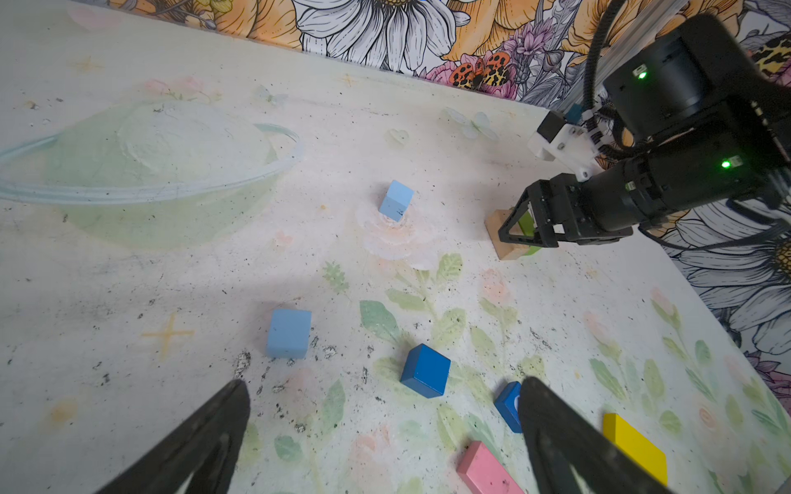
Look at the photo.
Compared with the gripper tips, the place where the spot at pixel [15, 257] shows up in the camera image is higher.
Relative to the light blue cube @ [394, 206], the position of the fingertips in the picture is lower.
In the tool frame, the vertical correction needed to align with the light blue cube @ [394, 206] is 3.2 centimetres down.
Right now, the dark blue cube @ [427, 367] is 15.9 centimetres from the gripper tips.
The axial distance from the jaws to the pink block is 5.9 centimetres.
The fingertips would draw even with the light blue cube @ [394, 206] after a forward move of 25.4 centimetres.
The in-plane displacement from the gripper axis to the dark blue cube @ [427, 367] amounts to 3.7 centimetres right and 11.3 centimetres down.
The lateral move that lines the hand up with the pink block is 8.2 centimetres right.
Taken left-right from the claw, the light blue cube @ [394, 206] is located 1.4 centimetres right.
